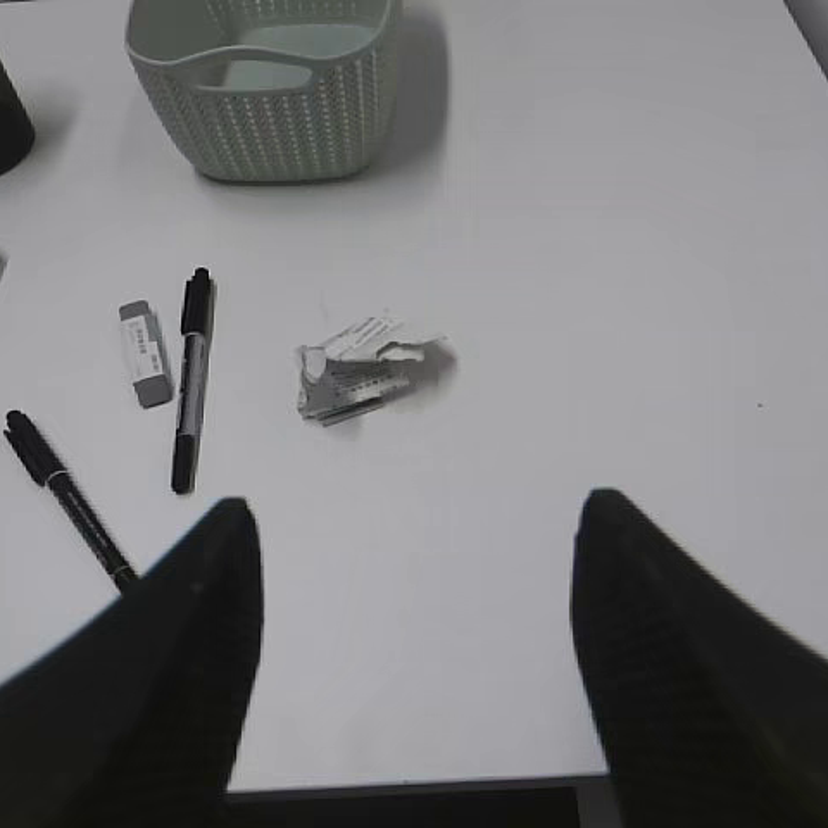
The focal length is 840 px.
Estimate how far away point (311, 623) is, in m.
0.347
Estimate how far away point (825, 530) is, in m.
0.359
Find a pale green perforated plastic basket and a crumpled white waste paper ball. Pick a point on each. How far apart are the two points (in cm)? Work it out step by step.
Pale green perforated plastic basket: pixel (273, 107), depth ≈ 46.0 cm
Crumpled white waste paper ball: pixel (361, 366), depth ≈ 40.9 cm
Offset across the image ≈ 15.0 cm
Depth offset = 46.0 - 40.9 = 5.1 cm
Straight-line distance = √(offset across the image² + depth offset²) = √(15.0² + 5.1²) = 15.8 cm
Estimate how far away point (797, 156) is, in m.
0.506
